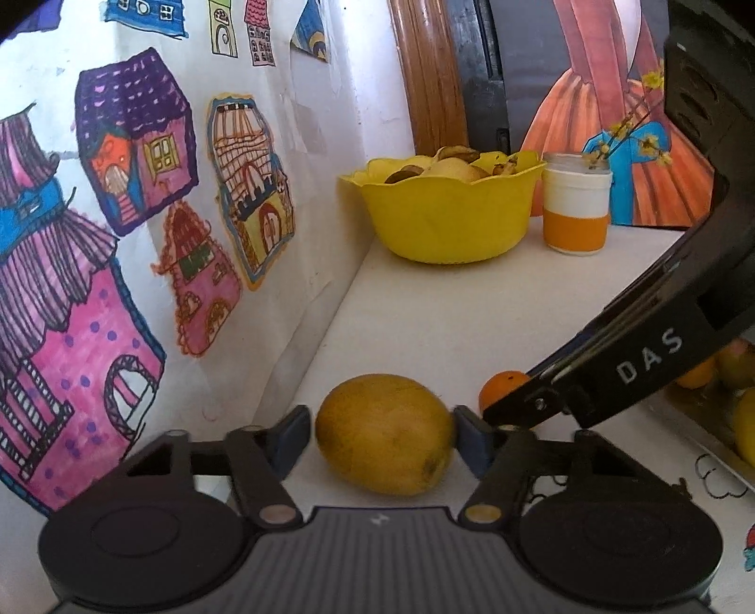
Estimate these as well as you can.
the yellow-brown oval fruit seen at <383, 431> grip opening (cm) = 5.8
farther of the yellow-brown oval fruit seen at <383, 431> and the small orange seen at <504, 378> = small orange
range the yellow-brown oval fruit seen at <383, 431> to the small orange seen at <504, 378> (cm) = 7.4
